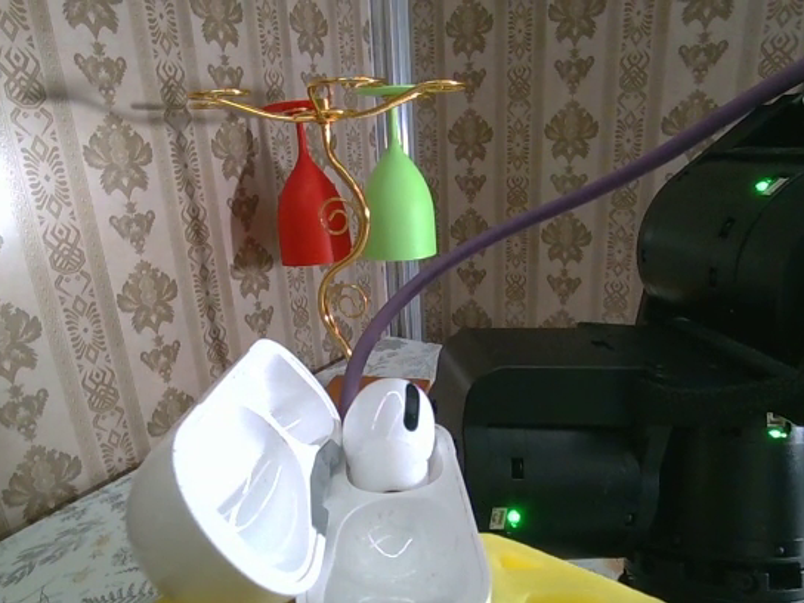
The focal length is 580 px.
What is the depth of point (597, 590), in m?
0.069
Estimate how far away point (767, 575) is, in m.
0.170
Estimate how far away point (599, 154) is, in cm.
71.3
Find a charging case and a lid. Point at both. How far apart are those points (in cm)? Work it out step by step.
Charging case: at (249, 520), depth ≈ 6.1 cm
Lid: at (256, 450), depth ≈ 7.1 cm
Difference in the image plane ≈ 0.6 cm
Depth difference = 7.1 − 6.1 = 1.0 cm
Distance = √(difference in the image plane² + depth difference²) = √(0.6² + 1.0²) = 1.2 cm
